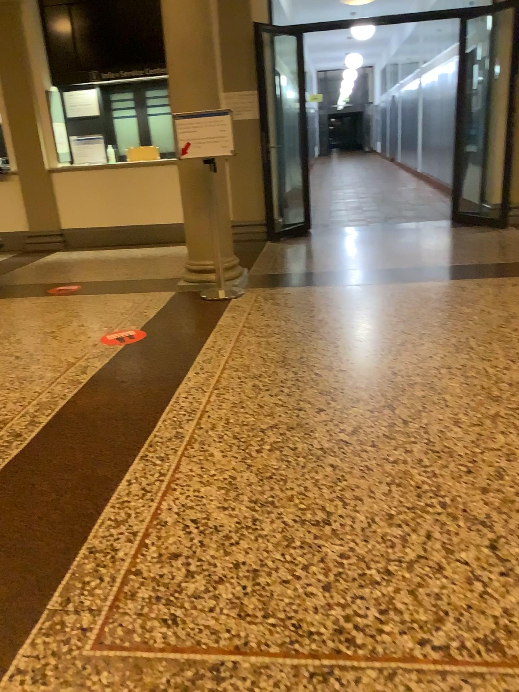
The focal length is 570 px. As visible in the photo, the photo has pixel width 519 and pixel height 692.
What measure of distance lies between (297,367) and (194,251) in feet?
6.84

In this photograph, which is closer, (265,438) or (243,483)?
(243,483)

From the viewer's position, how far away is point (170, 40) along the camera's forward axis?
4.23 m

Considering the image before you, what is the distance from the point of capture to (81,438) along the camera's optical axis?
8.03ft

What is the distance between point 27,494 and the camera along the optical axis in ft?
6.80

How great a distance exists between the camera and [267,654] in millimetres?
1361

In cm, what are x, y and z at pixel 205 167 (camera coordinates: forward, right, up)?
(441, -41, 131)

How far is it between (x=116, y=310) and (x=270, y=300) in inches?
45.7

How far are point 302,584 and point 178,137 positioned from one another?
3.51m

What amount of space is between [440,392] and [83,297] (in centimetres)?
316

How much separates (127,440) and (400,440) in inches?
44.1

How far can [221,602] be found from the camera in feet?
5.01

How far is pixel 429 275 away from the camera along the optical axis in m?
4.55

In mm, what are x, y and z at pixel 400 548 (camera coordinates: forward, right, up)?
(1676, 414, -615)

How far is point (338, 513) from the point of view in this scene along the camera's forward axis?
6.08 feet

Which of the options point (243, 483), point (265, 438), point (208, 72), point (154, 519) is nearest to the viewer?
point (154, 519)

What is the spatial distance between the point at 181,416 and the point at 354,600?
1281 millimetres

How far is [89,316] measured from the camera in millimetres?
4227

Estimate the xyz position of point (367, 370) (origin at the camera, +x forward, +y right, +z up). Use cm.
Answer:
(293, 56, -16)

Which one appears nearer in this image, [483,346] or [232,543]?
[232,543]

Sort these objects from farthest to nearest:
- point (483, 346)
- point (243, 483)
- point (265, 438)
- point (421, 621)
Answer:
point (483, 346) > point (265, 438) > point (243, 483) > point (421, 621)

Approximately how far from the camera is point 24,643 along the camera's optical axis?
1445 millimetres

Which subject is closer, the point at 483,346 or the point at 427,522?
the point at 427,522
